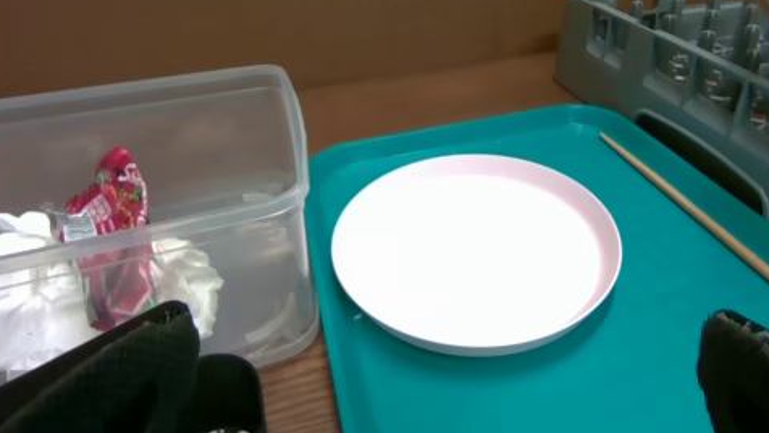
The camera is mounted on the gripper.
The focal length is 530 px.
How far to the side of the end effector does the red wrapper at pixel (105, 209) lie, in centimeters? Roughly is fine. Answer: 22 cm left.
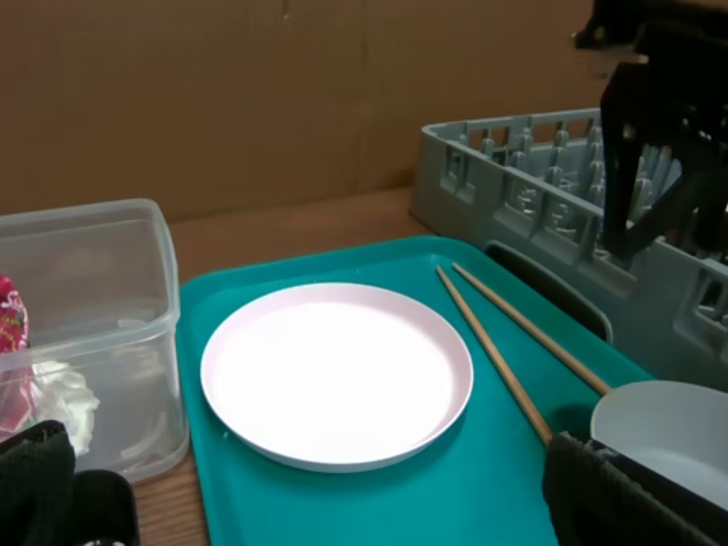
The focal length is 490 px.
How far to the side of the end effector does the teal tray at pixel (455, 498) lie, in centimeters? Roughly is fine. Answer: 8 cm right.
